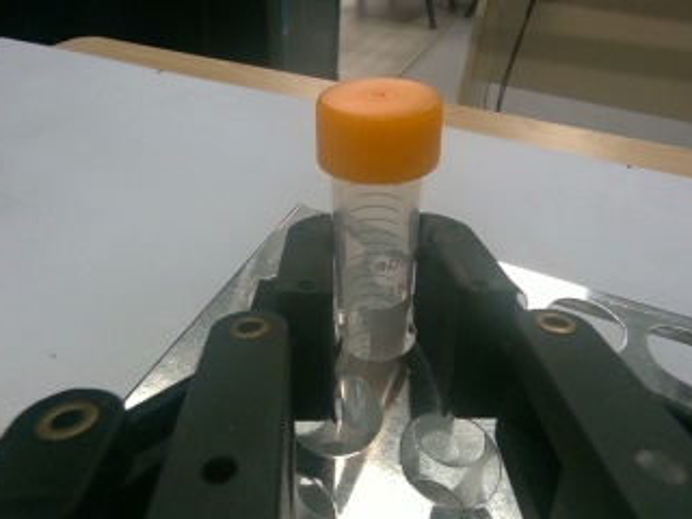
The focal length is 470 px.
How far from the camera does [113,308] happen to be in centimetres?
21.0

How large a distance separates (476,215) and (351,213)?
8.17 inches

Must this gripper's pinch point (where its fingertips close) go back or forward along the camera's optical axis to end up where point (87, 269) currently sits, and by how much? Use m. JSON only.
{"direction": "forward", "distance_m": 0.115}

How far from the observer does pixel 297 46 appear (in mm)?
1647

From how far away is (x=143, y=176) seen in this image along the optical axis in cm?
29.4

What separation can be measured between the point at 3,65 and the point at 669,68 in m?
1.45

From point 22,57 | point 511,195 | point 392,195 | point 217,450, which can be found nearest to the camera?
point 217,450

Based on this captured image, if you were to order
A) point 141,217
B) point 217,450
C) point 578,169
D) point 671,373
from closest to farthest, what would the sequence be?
point 217,450 < point 671,373 < point 141,217 < point 578,169

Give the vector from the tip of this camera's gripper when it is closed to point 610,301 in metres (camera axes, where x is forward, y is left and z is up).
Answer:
(0.115, -0.120, -0.014)

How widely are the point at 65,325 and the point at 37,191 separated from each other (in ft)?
0.39

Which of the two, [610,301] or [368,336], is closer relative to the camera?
[368,336]

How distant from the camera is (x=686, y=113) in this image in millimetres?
1273

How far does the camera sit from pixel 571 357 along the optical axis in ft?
0.21

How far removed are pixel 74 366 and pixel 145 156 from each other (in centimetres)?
17.1

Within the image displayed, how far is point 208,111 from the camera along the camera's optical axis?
37.2cm

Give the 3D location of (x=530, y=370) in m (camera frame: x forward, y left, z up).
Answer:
(0.066, -0.026, -0.016)

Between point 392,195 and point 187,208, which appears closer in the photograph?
point 392,195

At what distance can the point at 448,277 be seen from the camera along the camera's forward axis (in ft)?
0.27

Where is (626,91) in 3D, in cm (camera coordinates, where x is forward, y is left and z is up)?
(130.4, -77.6, 46.5)

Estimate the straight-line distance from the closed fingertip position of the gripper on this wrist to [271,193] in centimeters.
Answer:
18.8

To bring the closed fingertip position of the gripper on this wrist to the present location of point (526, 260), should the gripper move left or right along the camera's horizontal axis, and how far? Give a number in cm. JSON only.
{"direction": "right", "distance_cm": 8.8}

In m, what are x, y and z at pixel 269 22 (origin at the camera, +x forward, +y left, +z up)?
(1.417, 0.233, 0.718)

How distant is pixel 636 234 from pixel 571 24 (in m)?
1.25

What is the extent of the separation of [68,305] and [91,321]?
1.6cm

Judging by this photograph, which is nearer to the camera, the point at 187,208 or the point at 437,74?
the point at 187,208

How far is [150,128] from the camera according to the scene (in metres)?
0.34

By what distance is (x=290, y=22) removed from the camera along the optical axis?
1.55 metres
